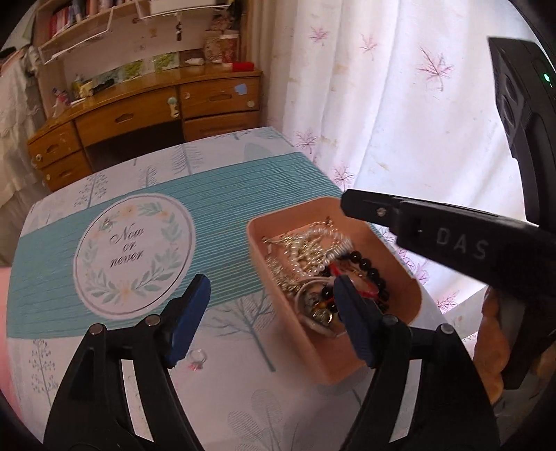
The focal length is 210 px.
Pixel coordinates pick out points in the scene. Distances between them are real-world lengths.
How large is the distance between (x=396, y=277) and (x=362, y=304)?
0.506ft

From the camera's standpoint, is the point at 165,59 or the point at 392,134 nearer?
the point at 392,134

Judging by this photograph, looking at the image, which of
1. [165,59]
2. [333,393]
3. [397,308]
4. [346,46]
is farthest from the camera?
[165,59]

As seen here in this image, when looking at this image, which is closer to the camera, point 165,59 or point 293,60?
point 293,60

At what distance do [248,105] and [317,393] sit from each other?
0.960 m

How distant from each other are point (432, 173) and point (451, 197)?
0.184 feet

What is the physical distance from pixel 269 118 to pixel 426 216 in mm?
840

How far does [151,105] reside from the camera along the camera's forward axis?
0.673m

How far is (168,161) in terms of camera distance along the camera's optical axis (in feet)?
1.217

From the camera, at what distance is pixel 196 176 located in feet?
1.124

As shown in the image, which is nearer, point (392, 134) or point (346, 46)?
point (392, 134)

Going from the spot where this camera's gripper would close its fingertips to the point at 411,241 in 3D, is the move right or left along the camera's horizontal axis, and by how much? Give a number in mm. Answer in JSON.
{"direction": "right", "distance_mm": 47}

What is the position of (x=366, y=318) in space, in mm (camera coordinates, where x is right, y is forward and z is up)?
(39, 75, -42)

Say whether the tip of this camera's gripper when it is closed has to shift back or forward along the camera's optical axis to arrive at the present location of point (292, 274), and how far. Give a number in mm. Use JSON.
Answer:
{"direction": "forward", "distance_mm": 97}

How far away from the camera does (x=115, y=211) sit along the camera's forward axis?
279mm

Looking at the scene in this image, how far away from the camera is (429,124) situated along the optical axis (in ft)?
0.780

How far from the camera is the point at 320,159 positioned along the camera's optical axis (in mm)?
551

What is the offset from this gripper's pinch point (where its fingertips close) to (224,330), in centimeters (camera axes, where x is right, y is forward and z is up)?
(-4.7, 5.7, -7.7)

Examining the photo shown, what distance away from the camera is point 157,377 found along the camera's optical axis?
44 mm

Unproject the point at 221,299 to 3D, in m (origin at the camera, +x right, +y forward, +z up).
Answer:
(-0.054, 0.209, -0.086)

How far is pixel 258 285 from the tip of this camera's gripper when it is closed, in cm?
10.2

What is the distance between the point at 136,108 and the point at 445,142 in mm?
972

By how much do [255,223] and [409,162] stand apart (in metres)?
0.276

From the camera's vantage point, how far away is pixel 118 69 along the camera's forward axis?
0.802 metres

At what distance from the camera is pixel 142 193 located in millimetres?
309

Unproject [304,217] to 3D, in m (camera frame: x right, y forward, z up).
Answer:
(0.040, 0.266, 0.000)

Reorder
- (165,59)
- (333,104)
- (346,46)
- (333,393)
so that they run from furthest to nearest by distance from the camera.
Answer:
(165,59)
(333,104)
(346,46)
(333,393)
